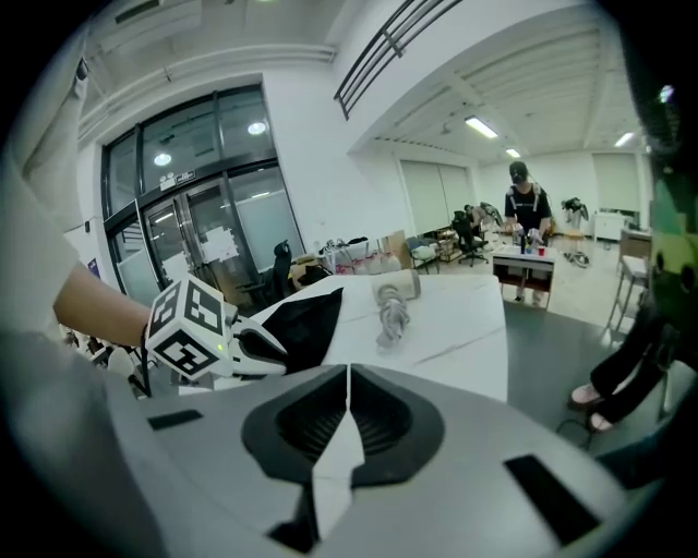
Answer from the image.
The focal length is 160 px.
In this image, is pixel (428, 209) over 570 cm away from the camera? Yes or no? no
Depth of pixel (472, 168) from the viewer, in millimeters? About 4107 mm.
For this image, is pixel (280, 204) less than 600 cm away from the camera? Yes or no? yes
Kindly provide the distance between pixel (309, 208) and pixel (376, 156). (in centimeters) Somewhere around 177.6 cm.
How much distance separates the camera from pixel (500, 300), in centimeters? Somewhere near 27.9 cm.
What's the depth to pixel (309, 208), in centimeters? I'd estimate 247.8 cm.
